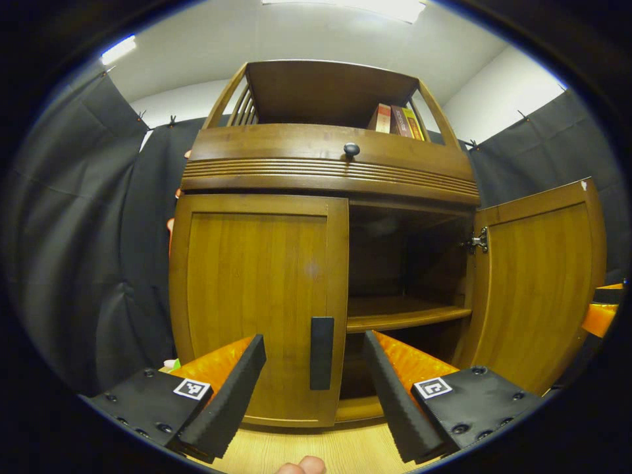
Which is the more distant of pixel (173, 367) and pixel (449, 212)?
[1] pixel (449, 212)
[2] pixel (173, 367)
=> 2
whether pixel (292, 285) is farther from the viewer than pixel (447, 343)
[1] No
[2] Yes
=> 1
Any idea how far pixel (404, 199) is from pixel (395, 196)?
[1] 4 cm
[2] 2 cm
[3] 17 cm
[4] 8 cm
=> 2
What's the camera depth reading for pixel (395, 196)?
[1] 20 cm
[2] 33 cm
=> 2
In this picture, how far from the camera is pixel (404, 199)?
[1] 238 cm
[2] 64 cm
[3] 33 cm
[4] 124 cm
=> 3
